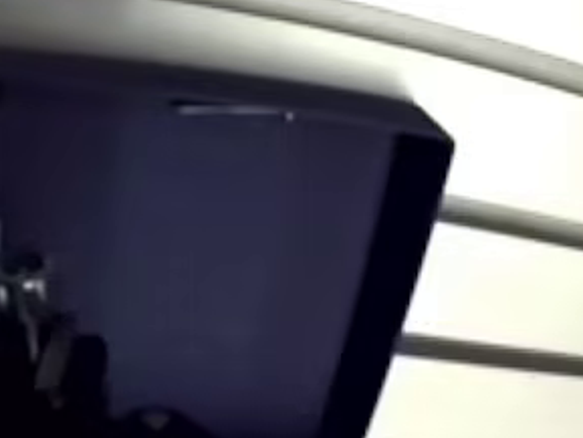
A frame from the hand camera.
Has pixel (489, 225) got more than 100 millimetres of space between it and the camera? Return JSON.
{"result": true}

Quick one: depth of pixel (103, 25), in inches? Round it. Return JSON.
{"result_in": 8}

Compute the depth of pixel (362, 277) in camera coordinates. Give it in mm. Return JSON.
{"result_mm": 236}

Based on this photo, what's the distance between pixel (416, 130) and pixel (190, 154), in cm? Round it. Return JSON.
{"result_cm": 6}

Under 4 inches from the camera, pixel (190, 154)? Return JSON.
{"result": false}

